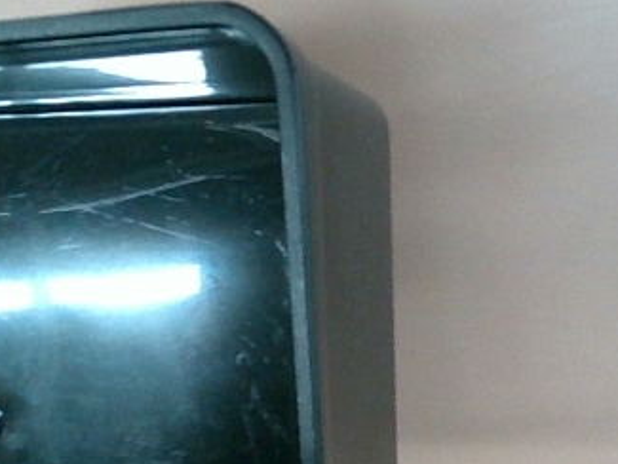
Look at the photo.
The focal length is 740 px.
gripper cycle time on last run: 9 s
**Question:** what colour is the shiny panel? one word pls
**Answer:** Black

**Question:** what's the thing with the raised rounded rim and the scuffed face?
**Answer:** a black plastic case or tray

**Question:** From this vantage point, how far off is the box at (345, 280), in cm?
**Answer:** 15.6

**Question:** Verify: the spot at pixel (407, 367) has smaller depth from the camera than the spot at pixel (132, 248). (Y/N)
**Answer:** N

**Question:** Depth reading at the spot at pixel (97, 326), in cm?
**Answer:** 25.4

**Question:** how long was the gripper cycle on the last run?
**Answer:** The last gripper cycle took 9 s.

**Question:** How far from the camera would you say the spot at pixel (172, 130) is, in cm?
**Answer:** 23.5

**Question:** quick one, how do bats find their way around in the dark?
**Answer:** Most bats use echolocation, listening for echoes of their own calls.

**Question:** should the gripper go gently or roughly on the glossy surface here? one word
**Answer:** Gently

